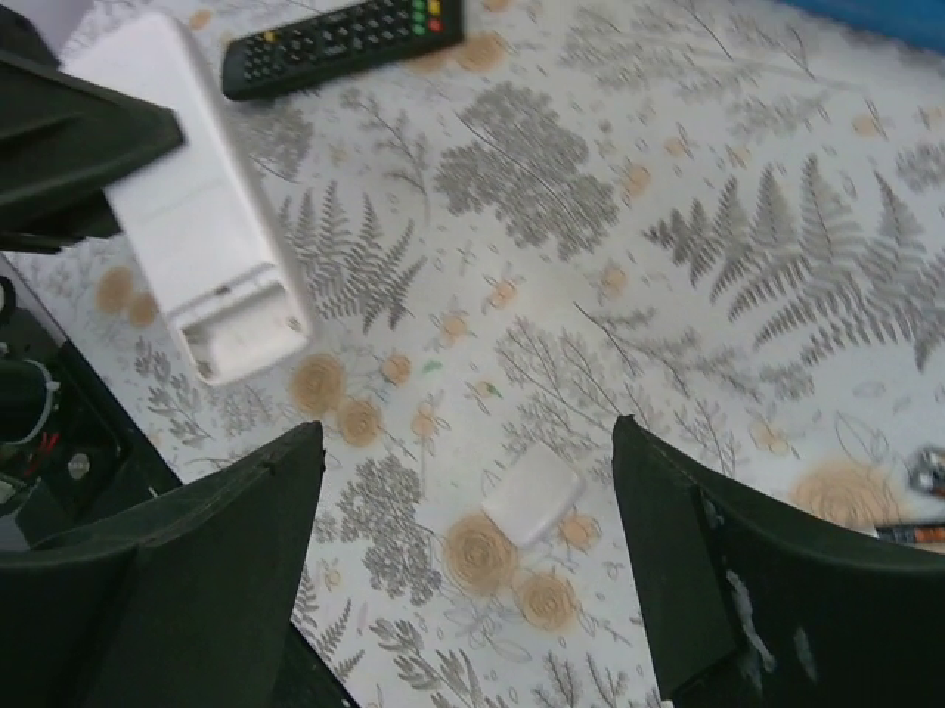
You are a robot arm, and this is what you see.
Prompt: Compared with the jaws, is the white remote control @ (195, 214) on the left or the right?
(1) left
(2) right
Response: 1

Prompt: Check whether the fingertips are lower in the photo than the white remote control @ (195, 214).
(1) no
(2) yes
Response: 2

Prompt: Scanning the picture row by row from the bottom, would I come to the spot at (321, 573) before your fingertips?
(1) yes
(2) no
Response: 1

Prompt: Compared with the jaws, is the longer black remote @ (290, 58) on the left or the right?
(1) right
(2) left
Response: 2

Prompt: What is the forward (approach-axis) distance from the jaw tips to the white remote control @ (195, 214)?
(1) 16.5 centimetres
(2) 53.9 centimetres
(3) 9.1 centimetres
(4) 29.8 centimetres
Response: 3

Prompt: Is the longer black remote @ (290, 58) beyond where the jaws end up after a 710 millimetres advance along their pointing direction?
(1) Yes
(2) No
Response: 2

